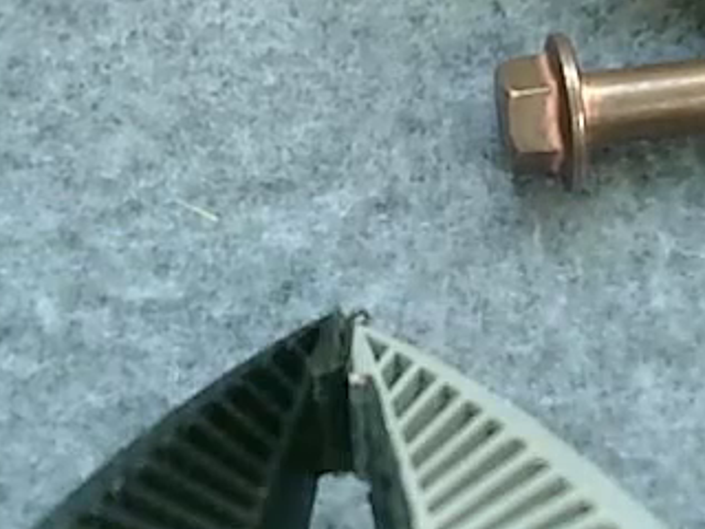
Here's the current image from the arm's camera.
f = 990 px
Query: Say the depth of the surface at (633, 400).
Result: About 0.136 m.
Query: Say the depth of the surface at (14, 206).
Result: About 0.152 m.
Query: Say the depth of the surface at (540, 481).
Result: About 0.099 m.
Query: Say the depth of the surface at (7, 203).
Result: About 0.152 m.
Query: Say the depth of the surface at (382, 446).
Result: About 0.110 m.
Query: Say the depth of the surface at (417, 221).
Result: About 0.141 m.
